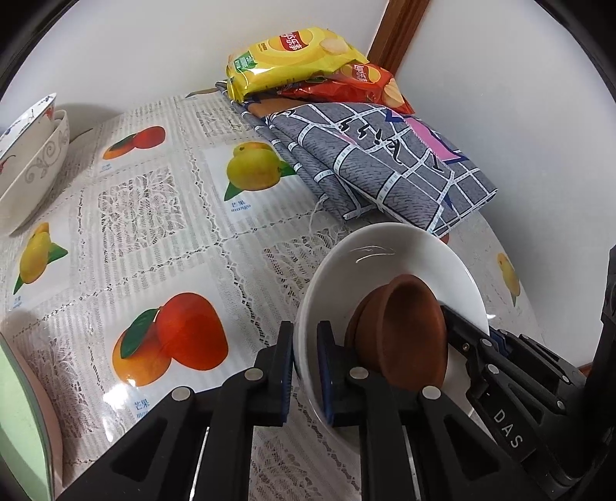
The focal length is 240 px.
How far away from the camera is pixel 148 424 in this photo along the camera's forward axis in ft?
0.153

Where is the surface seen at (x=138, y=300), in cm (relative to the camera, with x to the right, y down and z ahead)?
(-11.6, 2.2, 13.5)

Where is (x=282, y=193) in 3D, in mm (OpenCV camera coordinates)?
(-19, -67, 205)

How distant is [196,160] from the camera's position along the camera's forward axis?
0.199m

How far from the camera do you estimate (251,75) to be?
21.2cm

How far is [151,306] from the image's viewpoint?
0.447 ft

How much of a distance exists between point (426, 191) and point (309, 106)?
0.149 m

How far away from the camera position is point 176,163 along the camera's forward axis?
0.633 feet

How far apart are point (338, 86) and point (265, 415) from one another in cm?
36.4

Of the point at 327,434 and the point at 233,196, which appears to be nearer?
the point at 327,434

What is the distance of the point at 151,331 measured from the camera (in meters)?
0.128

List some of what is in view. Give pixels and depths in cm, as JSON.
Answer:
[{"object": "fruit-print tablecloth", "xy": [161, 216], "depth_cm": 16.7}, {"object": "white bowl", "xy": [388, 262], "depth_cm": 13.8}, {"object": "smaller brown clay dish", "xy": [400, 335], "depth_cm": 12.0}, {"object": "folded grey checked cloth", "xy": [384, 166], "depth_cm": 16.3}]

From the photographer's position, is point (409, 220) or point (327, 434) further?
point (409, 220)

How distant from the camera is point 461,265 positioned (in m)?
0.124

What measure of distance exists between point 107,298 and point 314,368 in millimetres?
154

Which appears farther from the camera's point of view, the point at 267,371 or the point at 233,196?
the point at 233,196

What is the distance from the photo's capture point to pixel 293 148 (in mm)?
196

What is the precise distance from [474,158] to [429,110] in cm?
14.2
